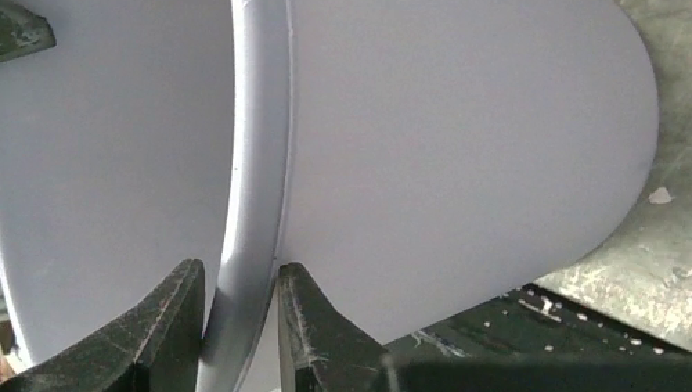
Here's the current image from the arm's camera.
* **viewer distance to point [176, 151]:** 0.306m
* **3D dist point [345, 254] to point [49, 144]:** 0.202m
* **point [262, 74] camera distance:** 0.124m
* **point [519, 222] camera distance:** 0.232m
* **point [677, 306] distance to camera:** 0.336m
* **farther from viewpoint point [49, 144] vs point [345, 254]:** Point [49, 144]
